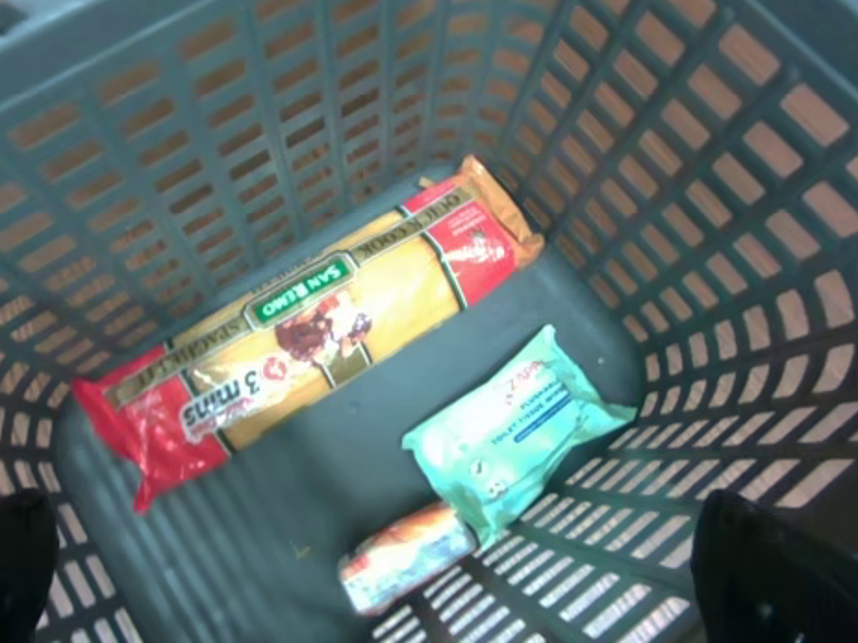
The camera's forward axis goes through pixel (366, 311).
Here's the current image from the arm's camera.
(1) Please determine the vector pointing from the gripper's fingertips to the long spaghetti packet, with components in inches along the camera axes (x right, y down, z forward).
Solution: (-4.4, 1.1, 10.7)
(2) Find x, y, z, in inches, such that the green wipes pack is at the fingertip point plus (x, y, z) along the camera axes x right, y down, z forward.
Solution: (3.2, 1.9, 11.1)
